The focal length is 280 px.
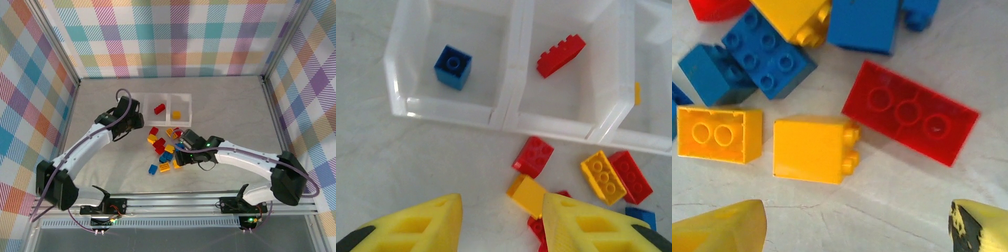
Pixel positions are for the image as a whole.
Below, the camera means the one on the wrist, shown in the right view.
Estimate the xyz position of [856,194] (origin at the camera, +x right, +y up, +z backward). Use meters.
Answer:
(0.011, -0.043, -0.177)

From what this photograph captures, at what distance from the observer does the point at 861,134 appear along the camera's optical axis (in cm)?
17.0

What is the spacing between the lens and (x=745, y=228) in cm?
8.1

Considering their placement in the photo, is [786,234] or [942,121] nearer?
[942,121]

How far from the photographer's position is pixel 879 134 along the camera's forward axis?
16.7 cm

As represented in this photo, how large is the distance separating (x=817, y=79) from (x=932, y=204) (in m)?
0.103

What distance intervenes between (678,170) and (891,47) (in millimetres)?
178

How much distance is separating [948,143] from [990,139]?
0.109ft

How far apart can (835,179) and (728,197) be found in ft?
0.323

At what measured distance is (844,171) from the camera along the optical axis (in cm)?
14.8

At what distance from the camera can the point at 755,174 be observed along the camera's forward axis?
193 mm

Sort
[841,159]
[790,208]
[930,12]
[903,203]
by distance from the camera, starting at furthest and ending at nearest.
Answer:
[790,208], [903,203], [841,159], [930,12]

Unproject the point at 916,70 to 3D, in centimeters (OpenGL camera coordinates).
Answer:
(4.5, 3.2, -15.6)

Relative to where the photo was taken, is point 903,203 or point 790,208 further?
point 790,208

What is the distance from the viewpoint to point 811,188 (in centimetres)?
18.4

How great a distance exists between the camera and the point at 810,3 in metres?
0.134

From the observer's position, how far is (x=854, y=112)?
146 mm

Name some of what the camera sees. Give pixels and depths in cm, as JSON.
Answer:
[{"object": "tipped yellow brick", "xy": [815, 149], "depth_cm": 14.5}]
